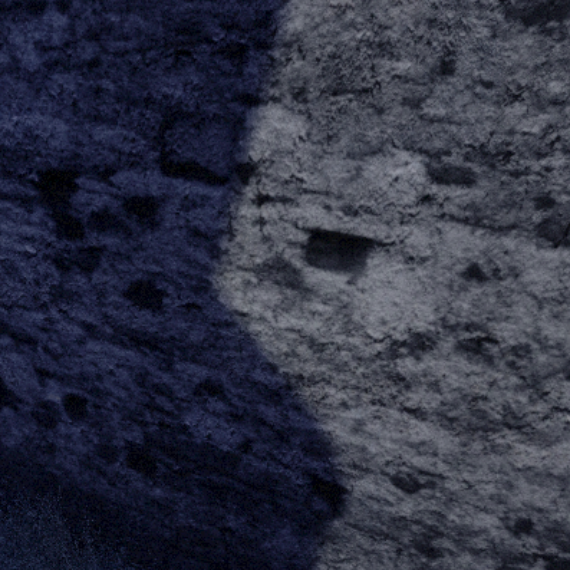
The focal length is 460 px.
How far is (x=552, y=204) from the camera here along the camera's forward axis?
1.59 m

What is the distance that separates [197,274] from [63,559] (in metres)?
1.97

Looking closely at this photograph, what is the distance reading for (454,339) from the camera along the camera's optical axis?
1.82 m

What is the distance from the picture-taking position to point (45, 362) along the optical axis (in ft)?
8.33

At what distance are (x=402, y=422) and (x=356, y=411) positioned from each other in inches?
7.6

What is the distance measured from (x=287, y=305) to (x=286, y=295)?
5 centimetres

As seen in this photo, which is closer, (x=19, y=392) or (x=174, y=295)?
(x=174, y=295)

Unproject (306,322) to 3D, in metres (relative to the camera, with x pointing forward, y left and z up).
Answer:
(1.99, -0.09, -0.16)

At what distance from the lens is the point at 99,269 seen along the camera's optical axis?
7.31 feet

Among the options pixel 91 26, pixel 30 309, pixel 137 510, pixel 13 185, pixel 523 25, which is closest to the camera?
pixel 523 25

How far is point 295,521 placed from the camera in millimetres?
2334

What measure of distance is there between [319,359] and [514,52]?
4.36ft

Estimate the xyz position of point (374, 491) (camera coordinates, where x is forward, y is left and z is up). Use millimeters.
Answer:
(2143, -396, -936)

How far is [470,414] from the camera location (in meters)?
1.90

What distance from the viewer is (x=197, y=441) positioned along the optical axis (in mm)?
2371

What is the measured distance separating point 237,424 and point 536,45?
6.34 feet

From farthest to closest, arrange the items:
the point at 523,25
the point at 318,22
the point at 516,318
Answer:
the point at 516,318 → the point at 318,22 → the point at 523,25

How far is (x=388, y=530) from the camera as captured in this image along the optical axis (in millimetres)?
2182

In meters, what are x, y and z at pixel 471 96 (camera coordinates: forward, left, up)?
(1.56, -0.62, 0.63)

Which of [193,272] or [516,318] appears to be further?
[193,272]

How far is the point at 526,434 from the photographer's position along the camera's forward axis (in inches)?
73.0

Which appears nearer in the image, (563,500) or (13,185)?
(563,500)

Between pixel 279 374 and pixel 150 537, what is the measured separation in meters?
1.45
